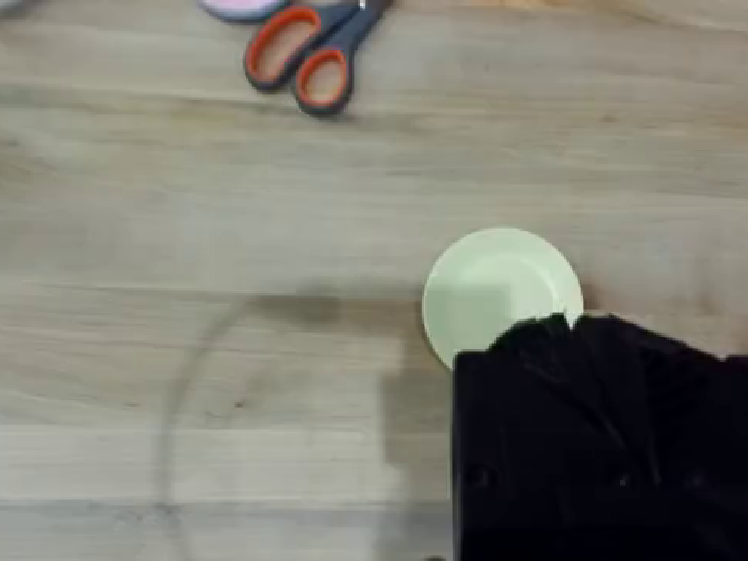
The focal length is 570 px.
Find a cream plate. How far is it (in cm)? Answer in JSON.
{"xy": [504, 293], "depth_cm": 40.8}
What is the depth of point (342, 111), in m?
0.411
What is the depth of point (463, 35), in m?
0.427
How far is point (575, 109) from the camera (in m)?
0.430
